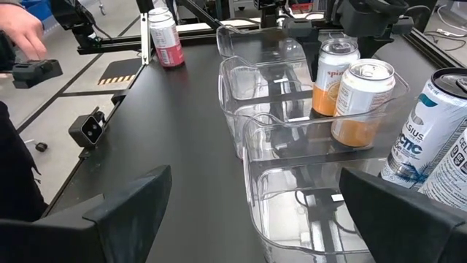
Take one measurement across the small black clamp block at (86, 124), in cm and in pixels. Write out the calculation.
Actual size ≈ 5.2 cm
Endpoints: (80, 116), (98, 139)
Size in the image = √((98 − 80)² + (139 − 116)²) = 29 px
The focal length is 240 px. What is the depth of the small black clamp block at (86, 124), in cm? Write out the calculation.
Depth = focal length × actual size / size in the image = 240 × 5.2 / 29 = 43.0 cm
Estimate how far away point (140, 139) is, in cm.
45.1
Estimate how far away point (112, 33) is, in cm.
327.6
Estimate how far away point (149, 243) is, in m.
0.09
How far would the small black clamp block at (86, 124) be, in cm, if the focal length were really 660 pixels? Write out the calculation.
Depth = focal length × actual size / size in the image = 660 × 5.2 / 29 = 118.3 cm
